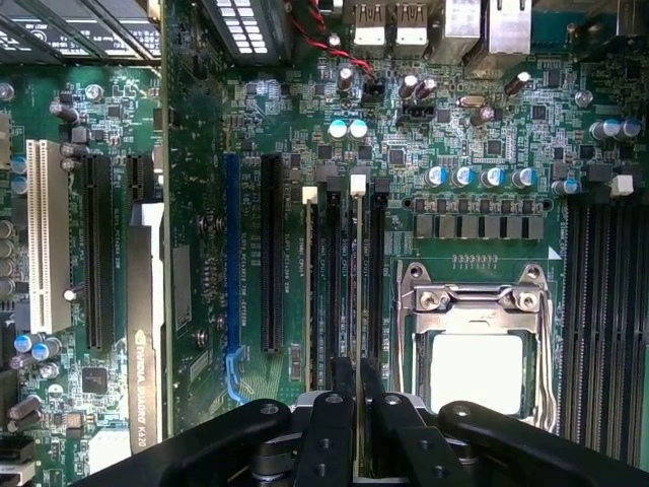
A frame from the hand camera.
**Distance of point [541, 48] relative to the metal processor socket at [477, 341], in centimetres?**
13.9 cm.

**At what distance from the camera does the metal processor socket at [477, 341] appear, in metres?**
0.185 m.

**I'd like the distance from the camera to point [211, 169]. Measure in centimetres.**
15.6 cm.

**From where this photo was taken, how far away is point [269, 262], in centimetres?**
18.7 cm.

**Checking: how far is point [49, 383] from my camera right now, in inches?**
7.6 in.

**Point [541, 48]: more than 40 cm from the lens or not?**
No.

